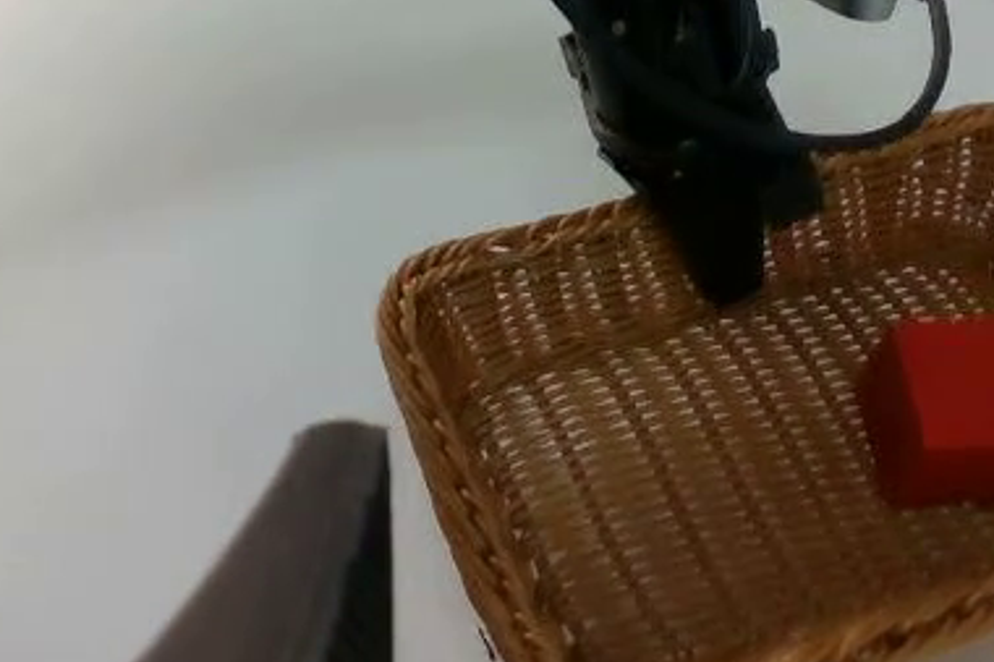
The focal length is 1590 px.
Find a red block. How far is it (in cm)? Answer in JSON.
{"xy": [953, 393], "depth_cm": 59.1}
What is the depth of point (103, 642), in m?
0.57
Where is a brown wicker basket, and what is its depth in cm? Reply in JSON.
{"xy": [647, 459], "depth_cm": 62.2}
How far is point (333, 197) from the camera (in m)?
0.75
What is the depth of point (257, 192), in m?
0.74
